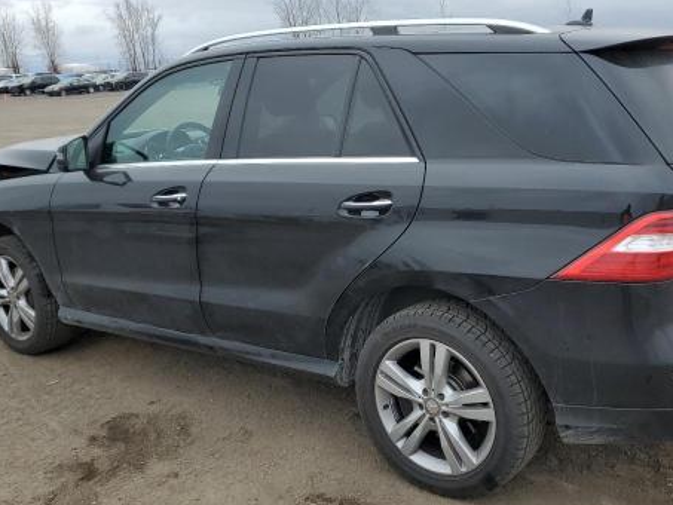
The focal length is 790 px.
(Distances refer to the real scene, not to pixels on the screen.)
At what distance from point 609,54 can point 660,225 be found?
0.69 meters

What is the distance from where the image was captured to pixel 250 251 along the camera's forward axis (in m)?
3.46

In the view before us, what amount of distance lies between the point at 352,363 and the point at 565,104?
1.38 m

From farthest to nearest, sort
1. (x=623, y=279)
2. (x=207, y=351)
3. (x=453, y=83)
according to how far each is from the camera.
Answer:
(x=207, y=351) > (x=453, y=83) > (x=623, y=279)

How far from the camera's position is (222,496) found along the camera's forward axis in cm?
323

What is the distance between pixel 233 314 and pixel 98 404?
1069mm

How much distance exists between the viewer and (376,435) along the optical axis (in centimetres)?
326

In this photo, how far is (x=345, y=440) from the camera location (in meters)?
3.64

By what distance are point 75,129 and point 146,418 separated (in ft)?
62.3

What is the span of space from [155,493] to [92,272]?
4.56 ft

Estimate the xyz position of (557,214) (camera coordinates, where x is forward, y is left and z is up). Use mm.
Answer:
(2648, -753, 129)

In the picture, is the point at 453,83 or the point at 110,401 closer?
the point at 453,83

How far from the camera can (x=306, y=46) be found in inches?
138

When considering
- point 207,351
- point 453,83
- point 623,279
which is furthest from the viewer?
point 207,351

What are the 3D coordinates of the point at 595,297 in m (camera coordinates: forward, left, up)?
(2.59, -0.86, -0.15)

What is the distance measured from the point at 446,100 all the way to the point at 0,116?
31357 millimetres

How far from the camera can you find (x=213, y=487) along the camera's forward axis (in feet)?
10.8

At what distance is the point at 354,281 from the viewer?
10.3 feet

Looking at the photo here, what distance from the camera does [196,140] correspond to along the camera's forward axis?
12.5 ft

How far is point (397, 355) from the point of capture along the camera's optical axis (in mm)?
3082

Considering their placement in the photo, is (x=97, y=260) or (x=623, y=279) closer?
(x=623, y=279)

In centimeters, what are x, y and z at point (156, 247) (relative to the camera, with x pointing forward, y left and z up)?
(383, 86, 3)

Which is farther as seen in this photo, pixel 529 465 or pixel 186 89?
pixel 186 89
